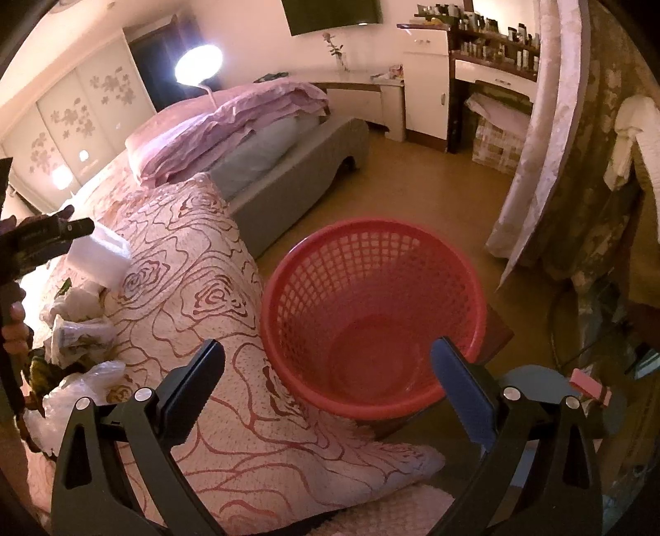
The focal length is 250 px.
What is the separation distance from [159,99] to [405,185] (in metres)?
3.61

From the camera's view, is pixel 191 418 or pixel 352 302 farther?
pixel 352 302

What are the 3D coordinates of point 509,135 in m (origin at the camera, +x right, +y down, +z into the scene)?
(0.957, -0.719, 0.935)

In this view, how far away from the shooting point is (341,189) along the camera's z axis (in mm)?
1205

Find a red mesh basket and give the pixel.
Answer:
(371,313)

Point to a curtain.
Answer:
(544,136)

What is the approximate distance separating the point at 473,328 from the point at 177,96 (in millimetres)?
4148

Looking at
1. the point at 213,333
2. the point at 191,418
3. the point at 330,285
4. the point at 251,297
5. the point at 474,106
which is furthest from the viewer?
the point at 474,106

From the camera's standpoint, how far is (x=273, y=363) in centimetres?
19.2

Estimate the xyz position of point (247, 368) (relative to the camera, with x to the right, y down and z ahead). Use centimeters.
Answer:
(-5.3, 6.5, 15.5)

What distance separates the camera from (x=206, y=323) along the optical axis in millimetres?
178

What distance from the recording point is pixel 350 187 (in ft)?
3.95

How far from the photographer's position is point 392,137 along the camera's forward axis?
1459 mm

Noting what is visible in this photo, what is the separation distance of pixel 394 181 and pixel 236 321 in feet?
3.92

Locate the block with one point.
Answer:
(101, 256)

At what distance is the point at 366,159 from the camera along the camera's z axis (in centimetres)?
127.1

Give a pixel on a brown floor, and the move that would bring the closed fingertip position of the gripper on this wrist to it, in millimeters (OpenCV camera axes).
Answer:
(412,193), offset (402, -405, 989)

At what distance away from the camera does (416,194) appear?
1.11 metres

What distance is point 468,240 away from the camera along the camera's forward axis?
898 millimetres

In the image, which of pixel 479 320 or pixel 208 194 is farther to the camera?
pixel 208 194

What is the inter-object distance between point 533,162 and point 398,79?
1.09m
